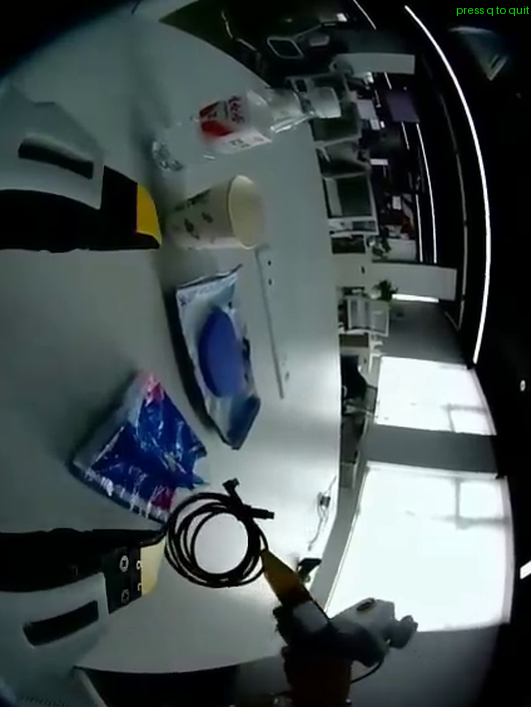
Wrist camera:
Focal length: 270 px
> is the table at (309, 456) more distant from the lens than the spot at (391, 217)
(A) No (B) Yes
(A) No
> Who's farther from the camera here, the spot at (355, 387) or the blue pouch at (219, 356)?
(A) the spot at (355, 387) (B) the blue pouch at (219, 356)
(A) the spot at (355, 387)
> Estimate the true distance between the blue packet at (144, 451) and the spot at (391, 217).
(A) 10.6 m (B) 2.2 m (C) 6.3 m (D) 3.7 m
(C) 6.3 m
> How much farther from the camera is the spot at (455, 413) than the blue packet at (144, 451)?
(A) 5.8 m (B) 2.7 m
(B) 2.7 m
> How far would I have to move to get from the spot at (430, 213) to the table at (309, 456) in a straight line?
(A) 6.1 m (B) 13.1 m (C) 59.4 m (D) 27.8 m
(A) 6.1 m
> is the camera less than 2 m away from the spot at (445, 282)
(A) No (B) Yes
(A) No
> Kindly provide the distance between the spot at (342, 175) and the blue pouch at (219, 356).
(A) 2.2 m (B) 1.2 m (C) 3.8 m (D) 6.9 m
(A) 2.2 m
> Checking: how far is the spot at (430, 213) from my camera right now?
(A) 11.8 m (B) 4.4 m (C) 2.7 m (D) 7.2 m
(B) 4.4 m
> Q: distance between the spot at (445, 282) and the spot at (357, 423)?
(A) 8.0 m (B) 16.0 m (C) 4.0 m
(C) 4.0 m
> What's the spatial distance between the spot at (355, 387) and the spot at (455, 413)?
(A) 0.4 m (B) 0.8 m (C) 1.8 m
(C) 1.8 m
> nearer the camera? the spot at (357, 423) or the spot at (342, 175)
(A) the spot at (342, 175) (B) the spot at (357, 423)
(A) the spot at (342, 175)
